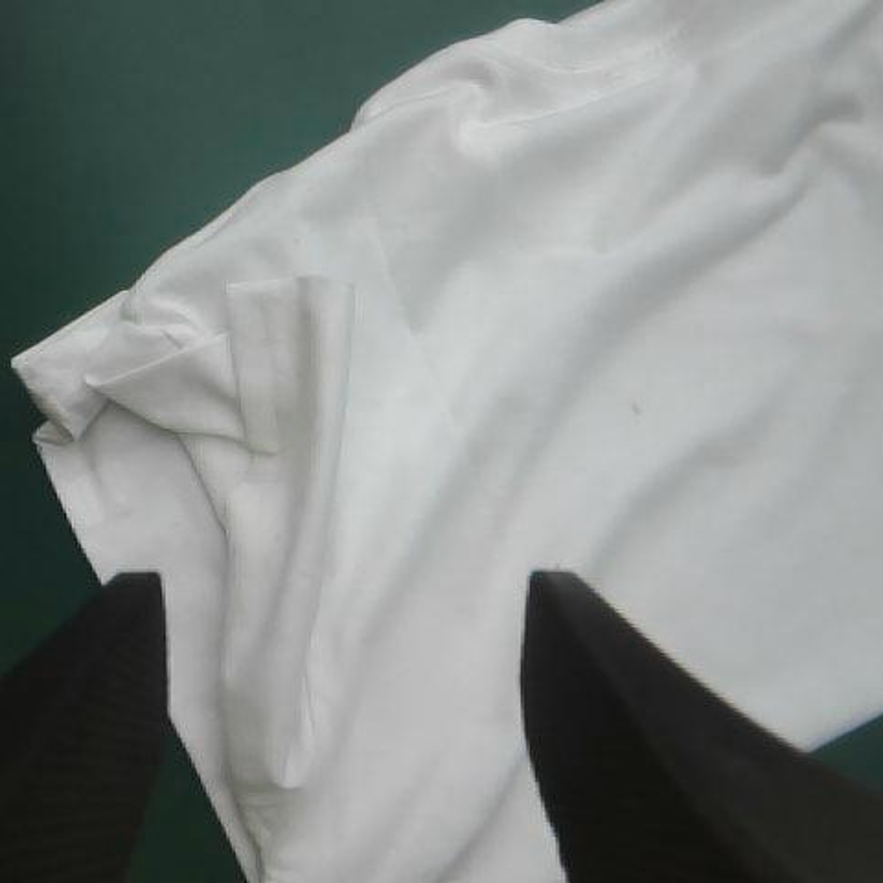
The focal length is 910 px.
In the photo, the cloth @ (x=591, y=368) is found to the right of the gripper.
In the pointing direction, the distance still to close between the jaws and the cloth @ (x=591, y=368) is 25.0 centimetres.
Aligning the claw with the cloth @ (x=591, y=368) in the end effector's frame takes 10.2 centimetres to the right and 4.9 centimetres down.
